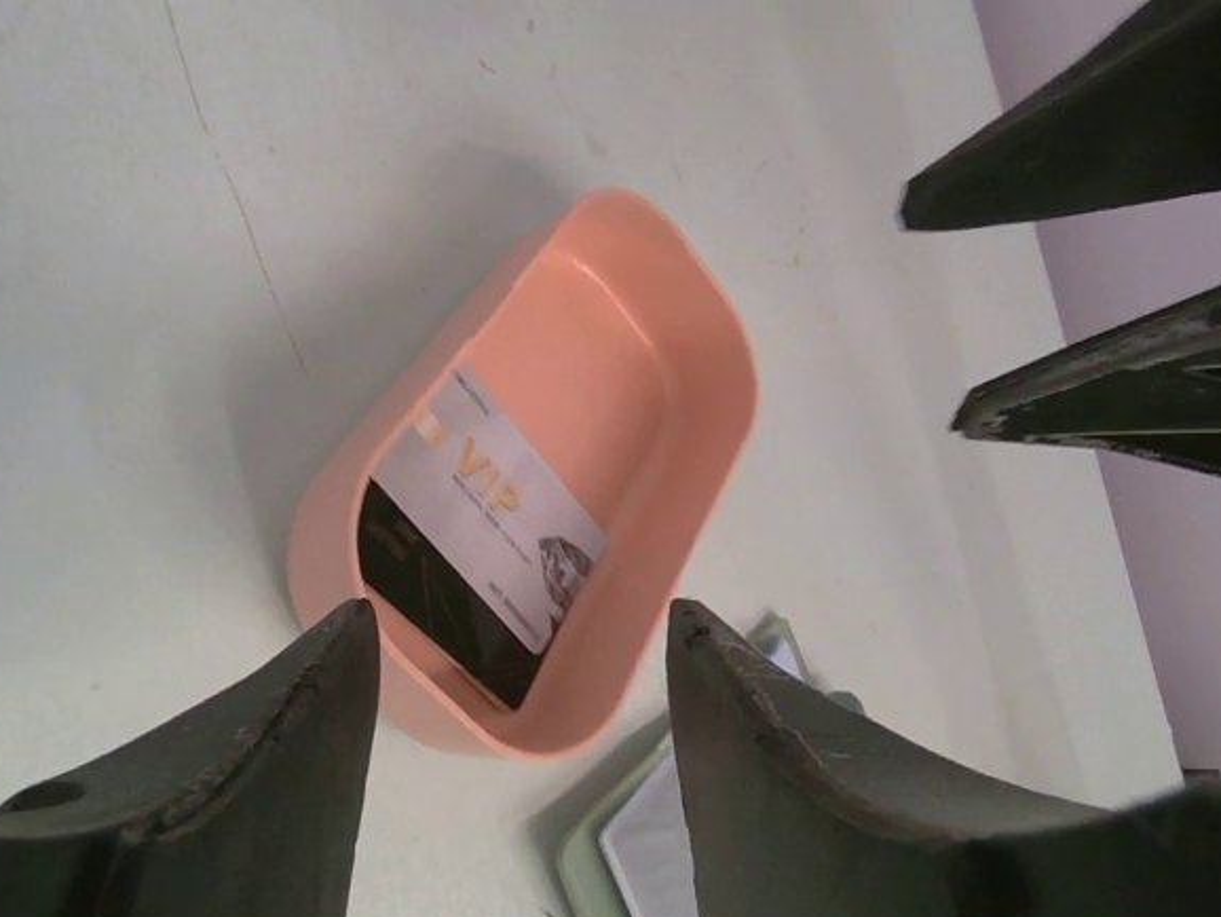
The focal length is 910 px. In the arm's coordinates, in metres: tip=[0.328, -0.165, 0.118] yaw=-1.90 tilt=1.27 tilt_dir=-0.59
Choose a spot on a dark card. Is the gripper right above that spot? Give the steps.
Dark card: at (417, 588)
Spot straight below the gripper: (248, 678)
Offset right in the picture ≈ 0.045 m
Offset up in the picture ≈ 0.028 m
Picture right, in the arm's axes = (cos(yaw), sin(yaw)) = (cos(-1.90), sin(-1.90)) = (-0.323, -0.946)
Picture up, in the arm's axes = (-sin(yaw), cos(yaw)) = (0.946, -0.323)
Move = offset right × picture right + offset up × picture up = 0.045 × (-0.323, -0.946) + 0.028 × (0.946, -0.323) = (0.012, -0.052) m
New position = tip + move = (0.328, -0.165) + (0.012, -0.052) = (0.340, -0.217) m
Distance to move = √(0.012² + (-0.052)²) = 0.053 m
Lined up (within 0.02 m)? 0.053 ≥ 0.02, so no
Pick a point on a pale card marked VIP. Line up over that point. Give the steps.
Pale card marked VIP: at (501, 514)
Spot straight below the gripper: (248, 678)
Offset right in the picture ≈ 0.077 m
Offset up in the picture ≈ 0.057 m
Picture right, in the arm's axes = (cos(yaw), sin(yaw)) = (cos(-1.90), sin(-1.90)) = (-0.323, -0.946)
Picture up, in the arm's axes = (-sin(yaw), cos(yaw)) = (0.946, -0.323)
Move = offset right × picture right + offset up × picture up = 0.077 × (-0.323, -0.946) + 0.057 × (0.946, -0.323) = (0.029, -0.091) m
New position = tip + move = (0.328, -0.165) + (0.029, -0.091) = (0.357, -0.256) m
Distance to move = √(0.029² + (-0.091)²) = 0.096 m
Already lined up (within 0.02 m)? 0.096 ≥ 0.02, so no
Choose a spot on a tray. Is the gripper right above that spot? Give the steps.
Tray: at (645, 360)
Spot straight below the gripper: (248, 678)
Offset right in the picture ≈ 0.145 m
Offset up in the picture ≈ 0.131 m
Picture right, in the arm's axes = (cos(yaw), sin(yaw)) = (cos(-1.90), sin(-1.90)) = (-0.323, -0.946)
Picture up, in the arm's axes = (-sin(yaw), cos(yaw)) = (0.946, -0.323)
Move = offset right × picture right + offset up × picture up = 0.145 × (-0.323, -0.946) + 0.131 × (0.946, -0.323) = (0.077, -0.179) m
New position = tip + move = (0.328, -0.165) + (0.077, -0.179) = (0.405, -0.344) m
Distance to move = √(0.077² + (-0.179)²) = 0.195 m
Lined up (within 0.02 m)? 0.195 ≥ 0.02, so no
